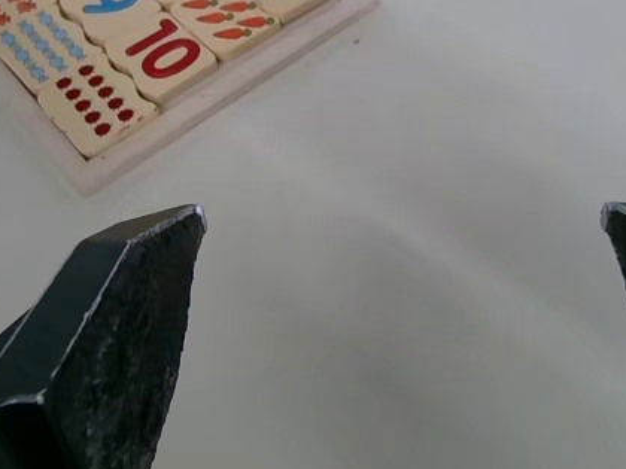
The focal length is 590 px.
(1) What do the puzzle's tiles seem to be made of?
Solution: Wood, by the look of them.
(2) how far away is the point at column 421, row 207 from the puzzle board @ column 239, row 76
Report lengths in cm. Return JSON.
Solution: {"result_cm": 7.9}
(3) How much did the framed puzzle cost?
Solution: The photo can't tell.
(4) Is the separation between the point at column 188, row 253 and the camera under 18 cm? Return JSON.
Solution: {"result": true}
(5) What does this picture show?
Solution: A gripper's dark jaws are held over a plain pale surface, with part of a framed set of number and picture tiles in the upper left corner.
